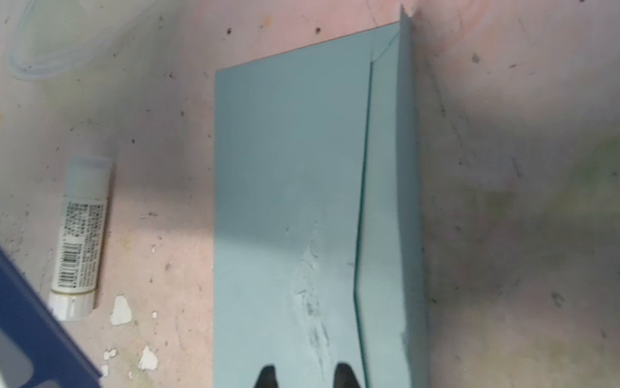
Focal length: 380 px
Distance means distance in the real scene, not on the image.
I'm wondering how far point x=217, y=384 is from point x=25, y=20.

That's roughly 13.1 in.

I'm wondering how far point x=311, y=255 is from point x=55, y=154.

That's roughly 9.1 in.

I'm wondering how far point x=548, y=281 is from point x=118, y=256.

That's roughly 9.3 in.

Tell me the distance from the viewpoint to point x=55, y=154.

Close to 11.3 in.

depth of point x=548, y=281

Its depth is about 5.4 in.

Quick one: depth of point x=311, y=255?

It's about 7.0 in away.

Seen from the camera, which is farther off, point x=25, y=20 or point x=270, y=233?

Point x=25, y=20 lies farther out.

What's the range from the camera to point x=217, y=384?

Somewhere near 8.0 in.

